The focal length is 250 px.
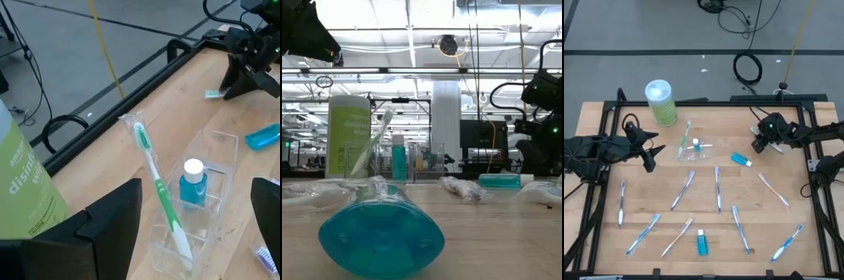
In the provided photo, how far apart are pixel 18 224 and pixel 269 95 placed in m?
0.500

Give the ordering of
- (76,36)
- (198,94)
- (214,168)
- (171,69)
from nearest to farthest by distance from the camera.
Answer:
(214,168), (198,94), (171,69), (76,36)

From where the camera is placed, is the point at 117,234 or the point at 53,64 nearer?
the point at 117,234

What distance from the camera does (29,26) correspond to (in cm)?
348.5

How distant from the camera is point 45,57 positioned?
2.771 metres

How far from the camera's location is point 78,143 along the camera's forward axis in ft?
1.505

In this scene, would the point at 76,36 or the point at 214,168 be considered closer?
the point at 214,168

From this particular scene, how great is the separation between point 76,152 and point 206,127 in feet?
0.788

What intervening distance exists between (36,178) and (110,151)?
0.627ft

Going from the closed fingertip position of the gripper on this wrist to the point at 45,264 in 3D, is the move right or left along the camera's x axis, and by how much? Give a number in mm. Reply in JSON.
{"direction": "left", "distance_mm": 40}

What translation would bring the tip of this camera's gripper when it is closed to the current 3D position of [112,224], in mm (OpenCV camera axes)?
(-32, 3, -36)

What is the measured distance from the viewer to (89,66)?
8.311 feet

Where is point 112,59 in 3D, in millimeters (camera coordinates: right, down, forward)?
(-267, -805, 2583)

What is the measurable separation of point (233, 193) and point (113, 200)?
1.038ft

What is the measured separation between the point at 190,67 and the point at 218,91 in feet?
0.436

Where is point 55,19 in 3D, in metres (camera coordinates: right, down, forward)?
(-1.118, -1.615, 3.553)

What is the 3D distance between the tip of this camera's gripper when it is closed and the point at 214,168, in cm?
30.6

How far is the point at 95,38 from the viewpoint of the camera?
2.990 metres

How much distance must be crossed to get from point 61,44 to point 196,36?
4.984 feet

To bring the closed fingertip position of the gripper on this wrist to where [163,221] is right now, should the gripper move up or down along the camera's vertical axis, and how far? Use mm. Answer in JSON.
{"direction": "down", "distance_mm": 92}

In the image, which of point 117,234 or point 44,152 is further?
point 44,152

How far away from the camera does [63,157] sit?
44.1 cm

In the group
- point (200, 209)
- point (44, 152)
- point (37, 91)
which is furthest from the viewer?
point (37, 91)

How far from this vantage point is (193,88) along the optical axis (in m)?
0.564

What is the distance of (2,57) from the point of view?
2.639 m

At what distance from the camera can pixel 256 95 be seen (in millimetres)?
517

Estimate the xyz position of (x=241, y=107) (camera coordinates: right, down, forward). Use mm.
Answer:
(208, -66, 496)
